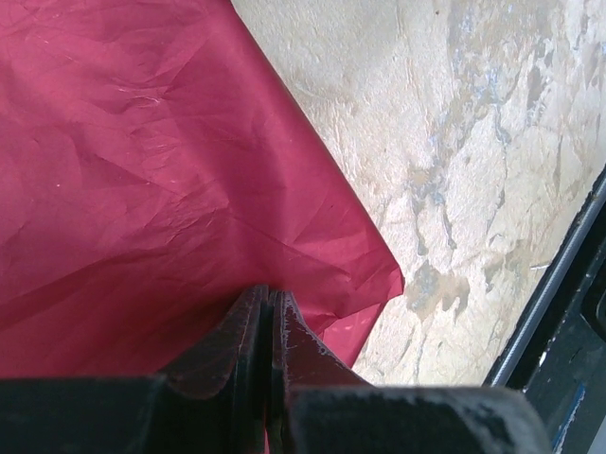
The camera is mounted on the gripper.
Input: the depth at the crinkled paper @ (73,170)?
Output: Close to 114 mm.
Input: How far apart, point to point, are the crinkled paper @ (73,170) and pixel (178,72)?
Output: Roughly 42 mm in a straight line.
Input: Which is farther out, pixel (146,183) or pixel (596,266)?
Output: Pixel (596,266) sits farther back.
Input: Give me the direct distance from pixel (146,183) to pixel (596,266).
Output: I get 303 mm.
